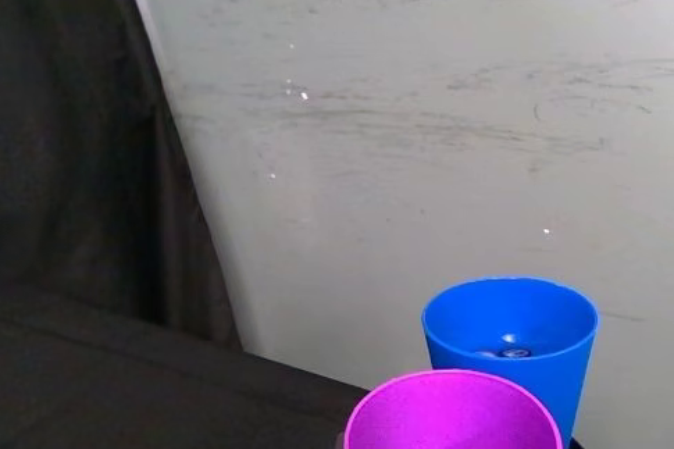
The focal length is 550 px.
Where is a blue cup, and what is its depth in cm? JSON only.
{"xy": [524, 330], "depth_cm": 23.1}
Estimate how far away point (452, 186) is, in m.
0.637
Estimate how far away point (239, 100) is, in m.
0.756
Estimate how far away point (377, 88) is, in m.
0.631
